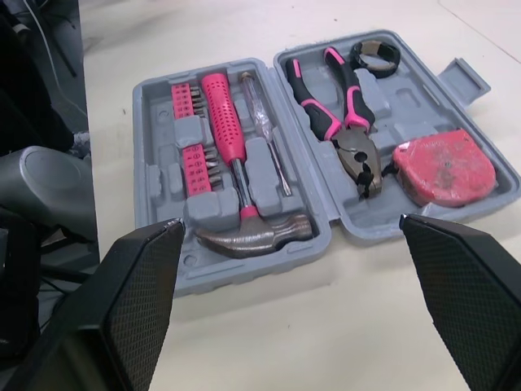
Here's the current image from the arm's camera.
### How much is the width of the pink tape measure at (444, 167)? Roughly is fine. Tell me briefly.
58 mm, roughly.

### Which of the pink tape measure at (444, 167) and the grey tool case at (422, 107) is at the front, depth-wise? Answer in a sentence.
Pretty sure it's the pink tape measure.

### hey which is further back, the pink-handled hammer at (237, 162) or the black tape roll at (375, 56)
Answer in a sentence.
The farther one is the black tape roll.

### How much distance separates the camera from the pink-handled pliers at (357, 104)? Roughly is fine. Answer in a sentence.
The camera is 251 mm from the pink-handled pliers at (357, 104).

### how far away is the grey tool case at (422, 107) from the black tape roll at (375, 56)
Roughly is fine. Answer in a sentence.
My estimate is 77 mm.

